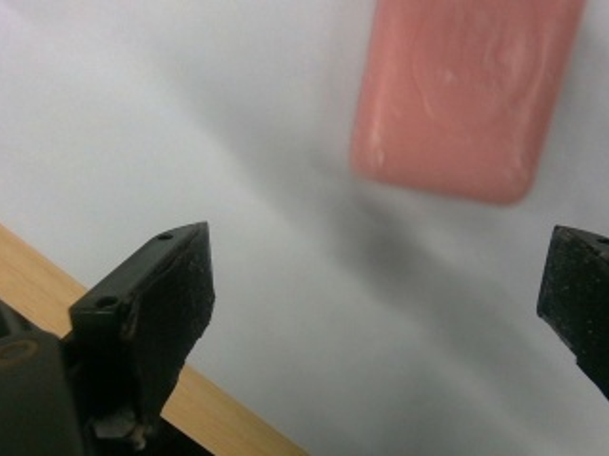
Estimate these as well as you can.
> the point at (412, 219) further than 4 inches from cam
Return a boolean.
true
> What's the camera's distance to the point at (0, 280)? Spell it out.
seven inches
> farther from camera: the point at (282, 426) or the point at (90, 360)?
the point at (282, 426)
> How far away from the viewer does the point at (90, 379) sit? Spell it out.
three inches
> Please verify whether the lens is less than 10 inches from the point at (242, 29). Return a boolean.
true
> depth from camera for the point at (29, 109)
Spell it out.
six inches
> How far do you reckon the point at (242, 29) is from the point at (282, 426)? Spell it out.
six inches
